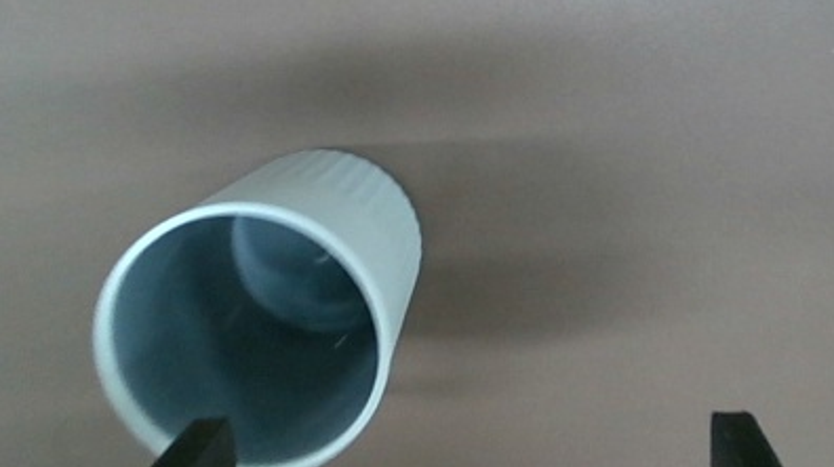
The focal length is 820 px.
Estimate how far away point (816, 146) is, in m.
0.315
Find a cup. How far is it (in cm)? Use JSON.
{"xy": [253, 310], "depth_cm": 31.9}
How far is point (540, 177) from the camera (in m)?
0.318
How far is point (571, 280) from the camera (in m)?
0.325
